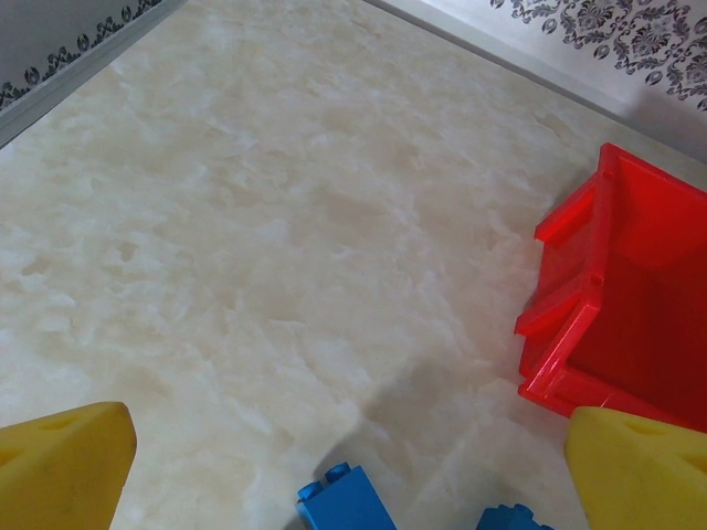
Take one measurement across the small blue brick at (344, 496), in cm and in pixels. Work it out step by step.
Physical size ≈ 3.8 cm
Endpoints: (298, 496), (377, 496)
Apparent size = 377 − 298 = 79 px
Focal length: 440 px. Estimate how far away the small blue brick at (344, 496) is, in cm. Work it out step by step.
Distance = focal length × physical size ÷ apparent size = 440 × 3.8 ÷ 79 = 21.2 cm
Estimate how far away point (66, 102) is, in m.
0.308
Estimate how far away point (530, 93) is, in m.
0.450
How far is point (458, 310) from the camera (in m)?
0.300
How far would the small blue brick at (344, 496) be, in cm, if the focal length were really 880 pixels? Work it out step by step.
Distance = focal length × physical size ÷ apparent size = 880 × 3.8 ÷ 79 = 42.3 cm
